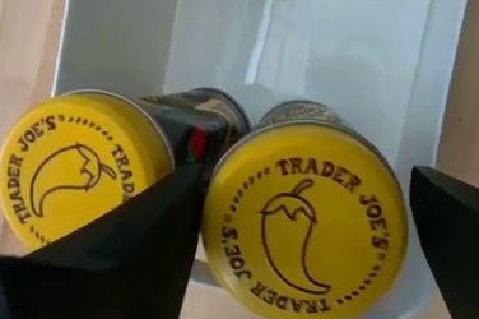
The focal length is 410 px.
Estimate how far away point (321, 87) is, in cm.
20.3
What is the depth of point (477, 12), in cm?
19.2
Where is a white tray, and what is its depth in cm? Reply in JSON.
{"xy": [320, 19], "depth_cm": 20.1}
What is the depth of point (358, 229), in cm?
8.8
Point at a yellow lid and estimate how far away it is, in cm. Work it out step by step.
Location: (305, 231)
Edge pixels: (203, 225), (407, 225)
Span in the image = 407 - 203 = 204 px
Physical span ≈ 4.5 cm
Depth = focal length × physical span / span in the image = 410 × 4.5 / 204 = 9.0 cm
